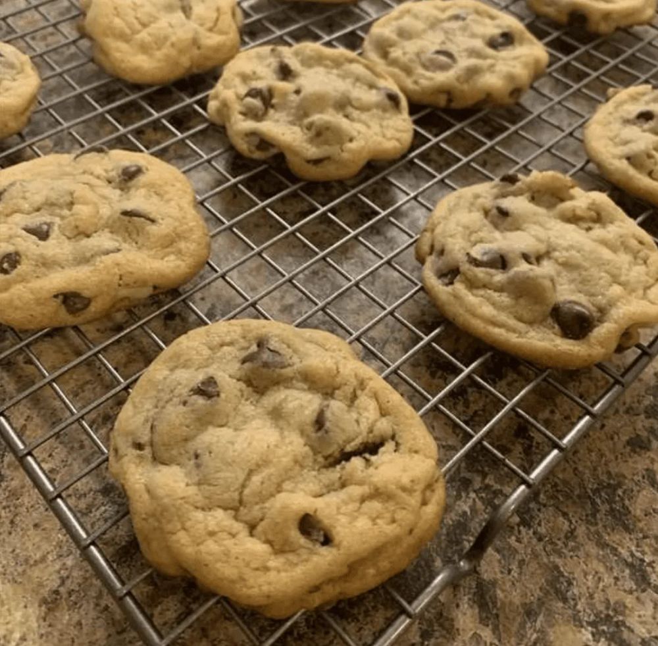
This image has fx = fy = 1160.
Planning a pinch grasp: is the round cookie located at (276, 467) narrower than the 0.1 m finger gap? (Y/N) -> Y
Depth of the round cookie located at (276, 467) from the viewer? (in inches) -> roughly 10.1 in
